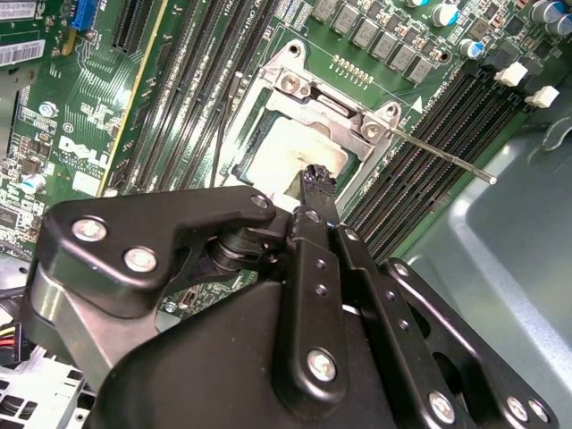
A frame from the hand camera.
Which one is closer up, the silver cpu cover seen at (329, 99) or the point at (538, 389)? The point at (538, 389).
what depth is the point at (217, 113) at 0.174 metres.
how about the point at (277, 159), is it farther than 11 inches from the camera No.
